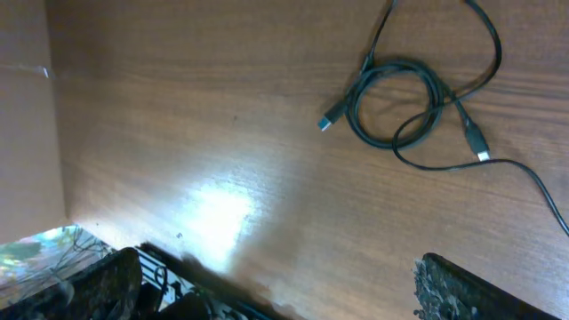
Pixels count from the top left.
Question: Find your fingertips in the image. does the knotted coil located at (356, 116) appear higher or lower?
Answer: Higher

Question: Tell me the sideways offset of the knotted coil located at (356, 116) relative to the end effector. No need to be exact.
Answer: Right by 8 centimeters

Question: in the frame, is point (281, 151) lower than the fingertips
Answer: No

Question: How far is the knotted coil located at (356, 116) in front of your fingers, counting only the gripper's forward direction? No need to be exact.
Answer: About 23 centimeters

